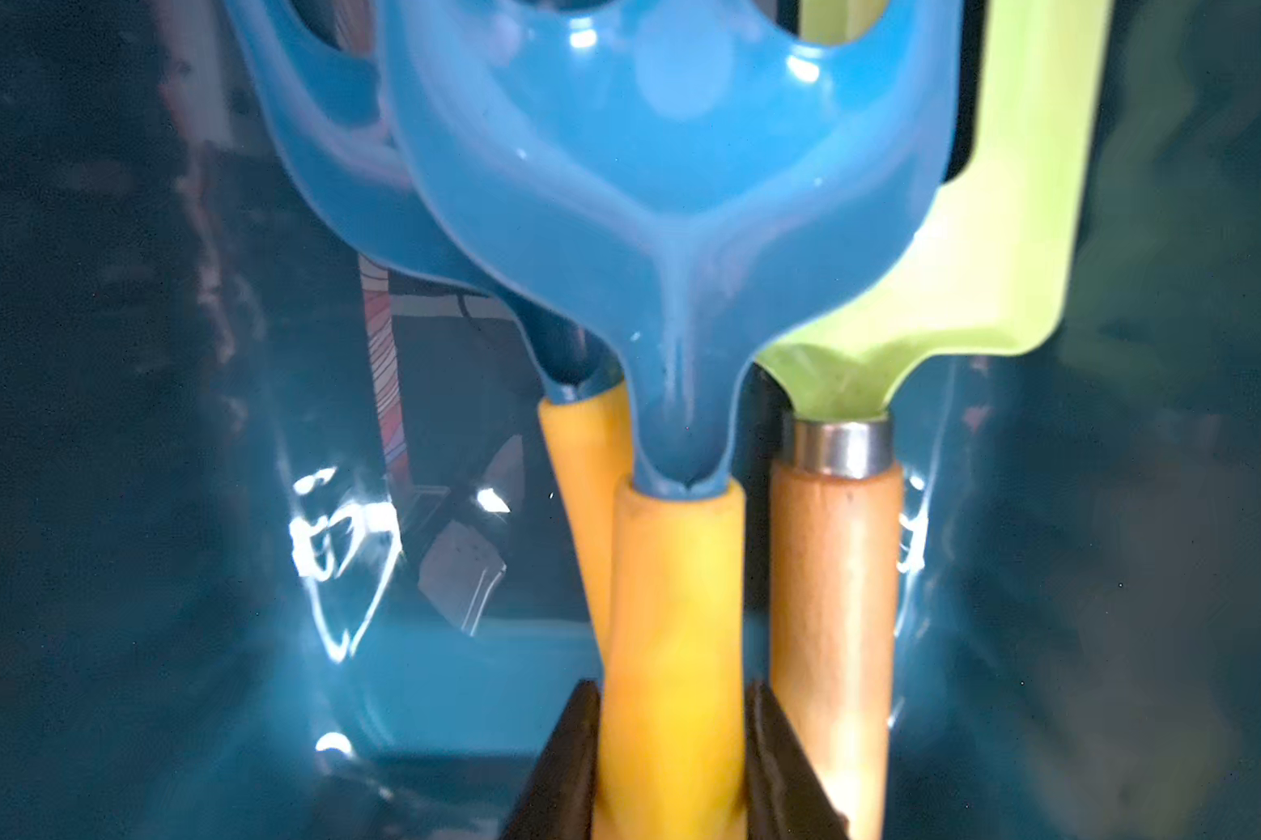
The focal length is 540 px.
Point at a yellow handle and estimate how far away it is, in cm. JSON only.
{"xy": [671, 837], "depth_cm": 7.1}
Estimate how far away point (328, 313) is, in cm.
9.8
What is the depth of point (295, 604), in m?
0.112
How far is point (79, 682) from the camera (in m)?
0.077
